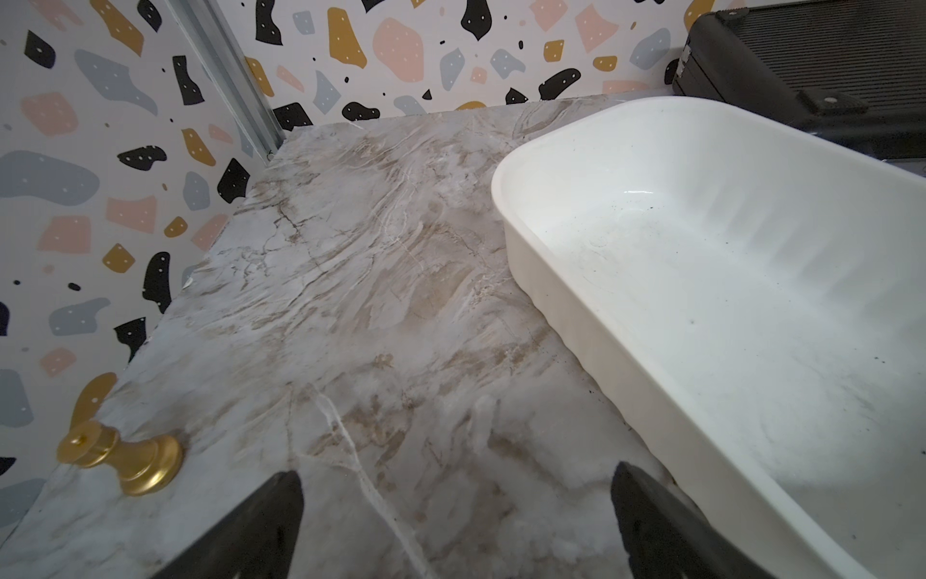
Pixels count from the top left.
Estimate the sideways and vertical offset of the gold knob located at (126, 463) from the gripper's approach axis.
left by 6.3 inches, down by 1.9 inches

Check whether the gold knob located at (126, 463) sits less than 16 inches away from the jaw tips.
yes

